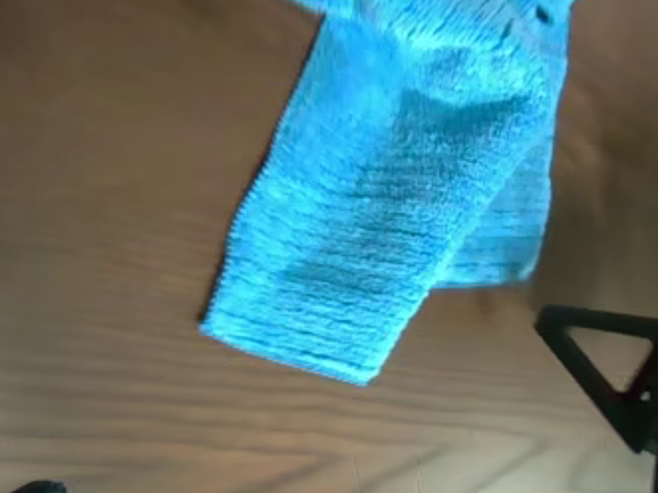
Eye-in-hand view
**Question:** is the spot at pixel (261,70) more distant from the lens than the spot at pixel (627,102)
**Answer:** nope

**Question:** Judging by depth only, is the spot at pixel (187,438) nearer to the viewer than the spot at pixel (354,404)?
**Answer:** yep

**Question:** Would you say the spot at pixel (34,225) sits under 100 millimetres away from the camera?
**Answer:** nope

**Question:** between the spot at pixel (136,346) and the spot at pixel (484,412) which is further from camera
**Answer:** the spot at pixel (484,412)

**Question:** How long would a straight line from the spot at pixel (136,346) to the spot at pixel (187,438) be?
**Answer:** about 48 millimetres

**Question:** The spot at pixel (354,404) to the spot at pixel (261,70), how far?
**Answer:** about 166 millimetres

